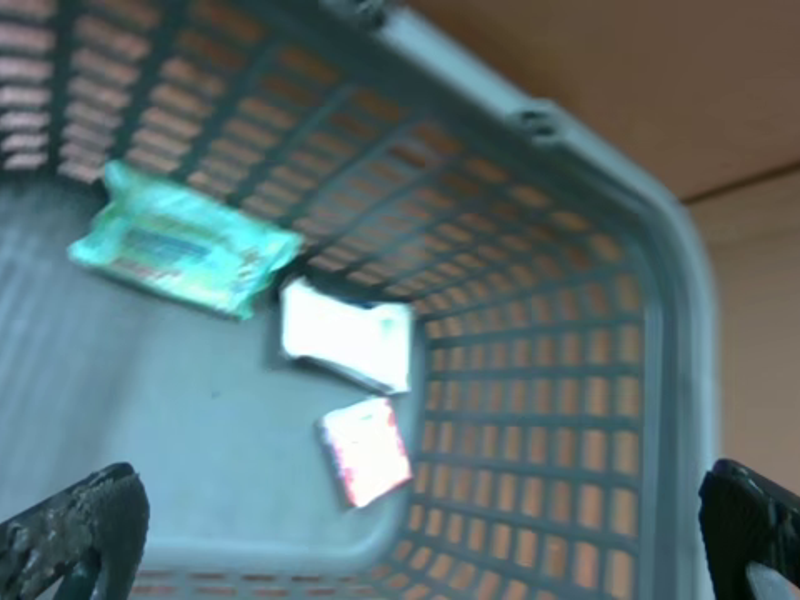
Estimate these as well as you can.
Input: If a laser pointer's dot moved from the teal packet at [167, 240] to the small red packet at [360, 430] on a screen displaying this picture, would it travel right or left?
Output: right
Input: A gripper sweeps horizontally across the image from the right edge to the left edge. Which does it pass first, the small red packet at [360, 430] or the teal packet at [167, 240]?
Output: the small red packet
